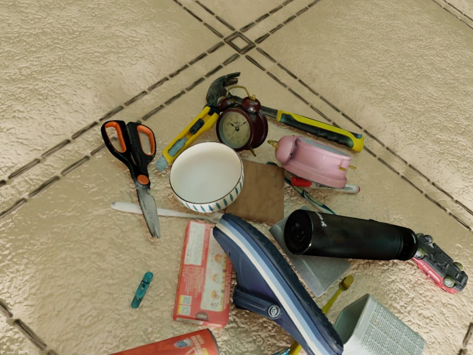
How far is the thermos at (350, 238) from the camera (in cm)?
77.6
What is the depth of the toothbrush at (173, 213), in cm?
74.5
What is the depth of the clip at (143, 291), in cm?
66.4
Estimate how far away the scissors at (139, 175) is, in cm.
74.2
